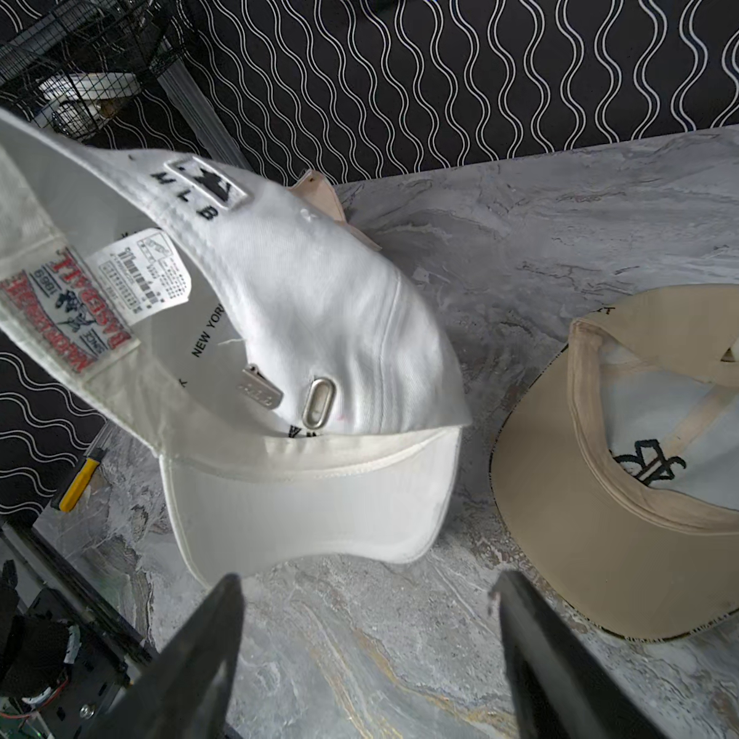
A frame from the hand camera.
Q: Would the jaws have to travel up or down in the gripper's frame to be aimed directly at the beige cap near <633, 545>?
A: You'd move down.
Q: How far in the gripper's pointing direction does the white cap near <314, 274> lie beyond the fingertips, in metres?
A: Estimated 0.121 m.
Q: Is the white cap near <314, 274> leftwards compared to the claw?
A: yes
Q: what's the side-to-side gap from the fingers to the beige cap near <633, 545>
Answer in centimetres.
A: About 18.5 cm to the right, I think.
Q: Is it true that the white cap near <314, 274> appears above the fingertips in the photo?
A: Yes.
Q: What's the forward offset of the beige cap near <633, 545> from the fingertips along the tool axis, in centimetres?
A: 15.1 cm.
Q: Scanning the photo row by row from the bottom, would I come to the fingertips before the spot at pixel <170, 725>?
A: No.
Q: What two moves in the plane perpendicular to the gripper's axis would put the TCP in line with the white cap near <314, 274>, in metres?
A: Move the gripper 0.029 m to the left and 0.037 m up.
